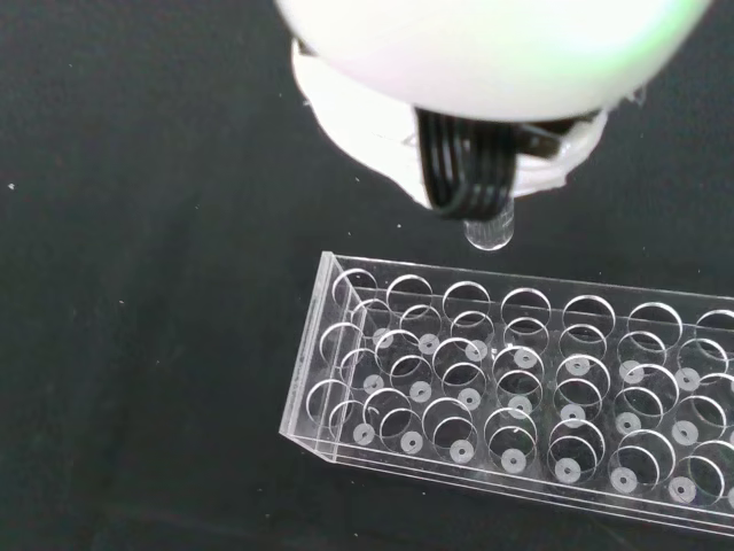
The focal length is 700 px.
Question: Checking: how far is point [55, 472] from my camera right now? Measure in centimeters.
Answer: Close to 36.5 cm.

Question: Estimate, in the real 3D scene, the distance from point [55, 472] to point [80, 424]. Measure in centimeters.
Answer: That's roughly 2.6 cm.

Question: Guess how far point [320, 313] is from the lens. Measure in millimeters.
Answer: 299 mm from the camera.

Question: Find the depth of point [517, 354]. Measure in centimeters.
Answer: The depth is 34.2 cm.

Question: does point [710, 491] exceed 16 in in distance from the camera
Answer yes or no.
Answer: no

